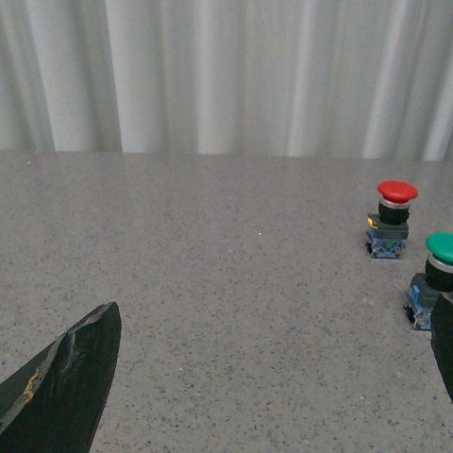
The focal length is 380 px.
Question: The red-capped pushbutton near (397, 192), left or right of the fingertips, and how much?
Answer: 150 mm to the right

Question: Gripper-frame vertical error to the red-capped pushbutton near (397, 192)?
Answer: 80 mm down

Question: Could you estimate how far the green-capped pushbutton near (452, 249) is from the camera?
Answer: 277 mm

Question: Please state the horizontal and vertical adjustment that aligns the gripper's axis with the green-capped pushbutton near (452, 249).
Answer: 153 mm to the right and 80 mm down

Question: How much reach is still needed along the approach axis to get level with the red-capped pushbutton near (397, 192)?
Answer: 257 mm

